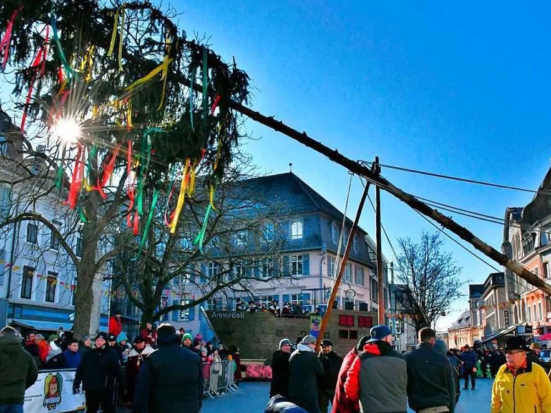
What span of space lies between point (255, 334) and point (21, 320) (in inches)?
542

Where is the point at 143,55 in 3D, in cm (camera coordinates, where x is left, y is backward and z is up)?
(170, -729, 194)

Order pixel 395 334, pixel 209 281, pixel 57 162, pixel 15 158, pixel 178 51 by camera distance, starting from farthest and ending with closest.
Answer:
pixel 395 334 > pixel 209 281 > pixel 15 158 > pixel 57 162 > pixel 178 51

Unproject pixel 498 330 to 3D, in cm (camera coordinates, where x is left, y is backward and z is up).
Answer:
(-2858, -7280, -1598)

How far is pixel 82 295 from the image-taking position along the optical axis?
1634 centimetres

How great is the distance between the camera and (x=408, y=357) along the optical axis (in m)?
6.89

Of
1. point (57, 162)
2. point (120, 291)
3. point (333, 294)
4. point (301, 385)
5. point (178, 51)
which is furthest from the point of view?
point (120, 291)

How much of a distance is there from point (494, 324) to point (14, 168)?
243ft

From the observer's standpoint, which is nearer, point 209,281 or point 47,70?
point 47,70

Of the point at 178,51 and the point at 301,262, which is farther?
the point at 301,262

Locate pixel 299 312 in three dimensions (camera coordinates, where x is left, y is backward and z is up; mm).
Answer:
(-1387, -33089, -6199)

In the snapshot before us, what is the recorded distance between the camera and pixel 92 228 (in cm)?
1629

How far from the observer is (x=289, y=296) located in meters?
47.3

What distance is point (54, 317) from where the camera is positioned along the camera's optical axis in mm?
35968

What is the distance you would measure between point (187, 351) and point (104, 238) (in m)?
15.5

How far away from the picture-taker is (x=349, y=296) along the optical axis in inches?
2022

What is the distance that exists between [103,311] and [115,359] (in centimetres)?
3320

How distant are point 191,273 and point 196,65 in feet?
49.9

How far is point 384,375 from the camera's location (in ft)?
20.2

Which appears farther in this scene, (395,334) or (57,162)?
(395,334)

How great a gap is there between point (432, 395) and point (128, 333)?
4312 cm

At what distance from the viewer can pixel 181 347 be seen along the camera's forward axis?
20.8 ft

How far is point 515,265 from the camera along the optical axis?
10236 mm
